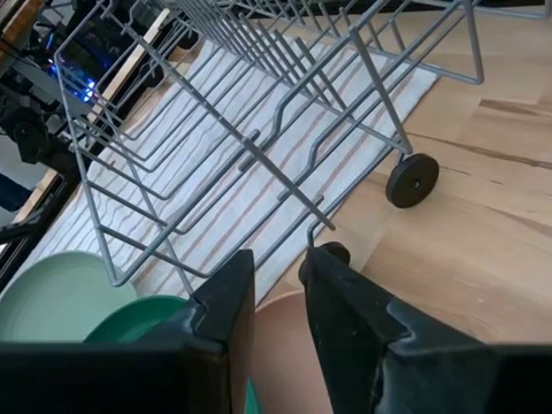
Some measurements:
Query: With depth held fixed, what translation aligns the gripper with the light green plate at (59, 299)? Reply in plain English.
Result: The planar move that aligns the end effector with the light green plate at (59, 299) is 23.8 cm to the left and 20.2 cm down.
